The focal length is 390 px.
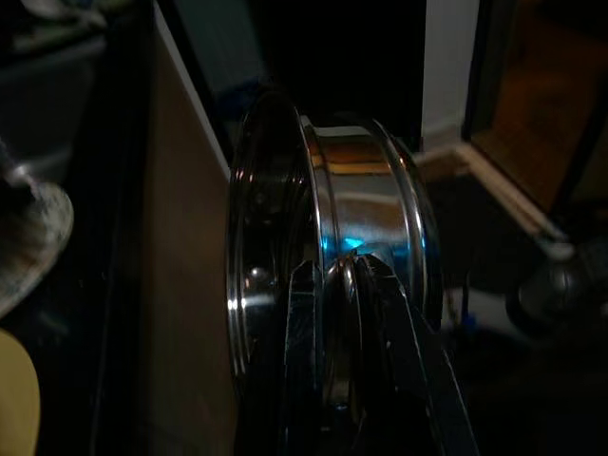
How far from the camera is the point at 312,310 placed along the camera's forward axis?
0.266 feet

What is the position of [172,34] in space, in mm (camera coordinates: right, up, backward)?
(-369, 519, -1031)

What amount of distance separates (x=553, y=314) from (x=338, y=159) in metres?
0.403

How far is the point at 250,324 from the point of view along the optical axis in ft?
0.833

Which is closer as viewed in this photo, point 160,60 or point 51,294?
point 51,294

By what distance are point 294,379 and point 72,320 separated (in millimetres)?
264

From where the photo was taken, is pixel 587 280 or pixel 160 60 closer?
pixel 587 280

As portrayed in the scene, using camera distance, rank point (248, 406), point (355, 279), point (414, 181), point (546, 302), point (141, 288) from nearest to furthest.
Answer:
point (248, 406)
point (355, 279)
point (414, 181)
point (141, 288)
point (546, 302)

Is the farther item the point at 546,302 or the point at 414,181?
the point at 546,302

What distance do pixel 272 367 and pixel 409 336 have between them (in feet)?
0.087

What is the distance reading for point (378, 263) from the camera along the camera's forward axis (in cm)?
9.8

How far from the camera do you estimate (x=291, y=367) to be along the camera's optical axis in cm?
6.7

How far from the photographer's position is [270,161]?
0.756 feet

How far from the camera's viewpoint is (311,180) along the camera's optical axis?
0.118 meters

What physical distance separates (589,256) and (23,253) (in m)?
0.519

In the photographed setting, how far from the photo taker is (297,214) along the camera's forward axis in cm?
22.7

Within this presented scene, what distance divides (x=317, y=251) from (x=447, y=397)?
5.3cm

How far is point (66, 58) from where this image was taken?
0.852 m

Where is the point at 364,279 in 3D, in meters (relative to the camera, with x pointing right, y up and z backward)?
(0.014, -0.013, -0.092)

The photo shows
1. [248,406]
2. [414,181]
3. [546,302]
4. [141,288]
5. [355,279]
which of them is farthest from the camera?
[546,302]

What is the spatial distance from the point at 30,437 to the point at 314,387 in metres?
0.224

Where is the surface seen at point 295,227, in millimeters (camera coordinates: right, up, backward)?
(-7, -2, -231)

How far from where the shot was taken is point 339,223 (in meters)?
0.111
